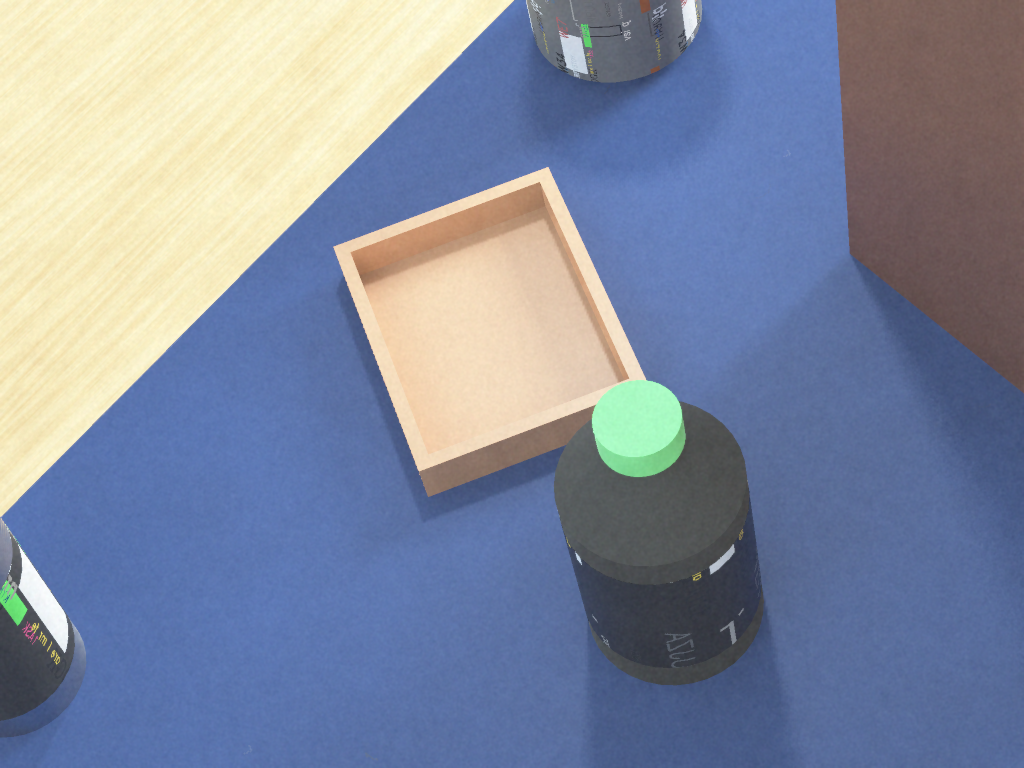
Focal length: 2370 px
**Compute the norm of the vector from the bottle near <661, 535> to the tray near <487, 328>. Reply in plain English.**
Straight-line distance, the bottle near <661, 535> to the tray near <487, 328>: 20.2 centimetres.

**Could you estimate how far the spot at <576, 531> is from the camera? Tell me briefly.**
The spot at <576, 531> is at a depth of 81.0 centimetres.

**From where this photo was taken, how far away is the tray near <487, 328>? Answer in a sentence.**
By my estimate, the tray near <487, 328> is 97.5 centimetres from the camera.

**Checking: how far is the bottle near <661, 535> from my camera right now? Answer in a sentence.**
The bottle near <661, 535> appears at a camera distance of 79.7 centimetres.

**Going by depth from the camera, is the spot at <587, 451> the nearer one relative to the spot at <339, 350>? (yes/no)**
yes

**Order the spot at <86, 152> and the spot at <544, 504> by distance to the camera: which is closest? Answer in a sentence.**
Of the spot at <86, 152> and the spot at <544, 504>, the camera is closer to the spot at <544, 504>.

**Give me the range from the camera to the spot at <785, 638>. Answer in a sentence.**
The z-distance from the camera to the spot at <785, 638> is 88.3 centimetres.

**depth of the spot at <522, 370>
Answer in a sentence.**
From the lens, the spot at <522, 370> is about 96.2 centimetres away.

